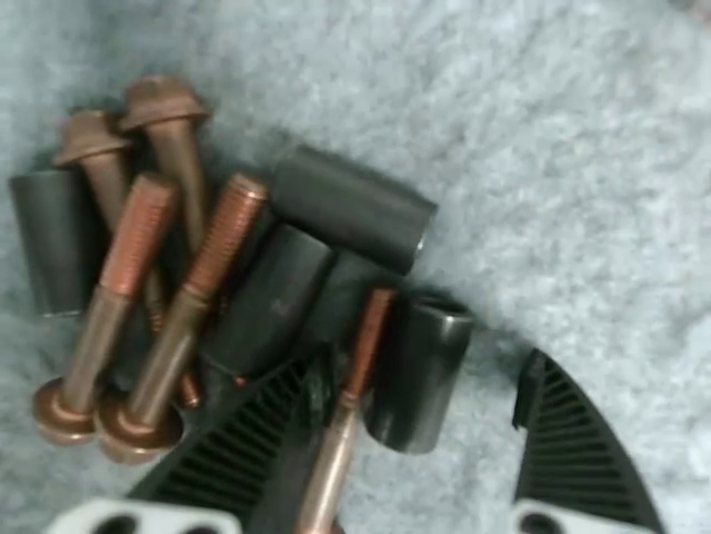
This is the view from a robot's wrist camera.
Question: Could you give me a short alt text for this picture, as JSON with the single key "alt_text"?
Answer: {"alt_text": "Coppery bolts and dark cylinders on a mottled grey surface, with black ridged gripper fingers reaching in"}

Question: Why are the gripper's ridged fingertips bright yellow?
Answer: The ridged fingertips are actually black, not yellow.

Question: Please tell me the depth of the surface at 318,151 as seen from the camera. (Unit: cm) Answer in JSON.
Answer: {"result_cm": 11}

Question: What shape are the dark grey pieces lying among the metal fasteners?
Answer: Cylindrical

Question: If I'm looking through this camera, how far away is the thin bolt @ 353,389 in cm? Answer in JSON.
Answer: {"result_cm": 12}

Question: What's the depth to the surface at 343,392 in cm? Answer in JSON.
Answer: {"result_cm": 12}

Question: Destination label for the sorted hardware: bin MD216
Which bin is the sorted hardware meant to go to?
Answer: Bin MD216

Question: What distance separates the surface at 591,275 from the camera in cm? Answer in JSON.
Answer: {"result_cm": 11}

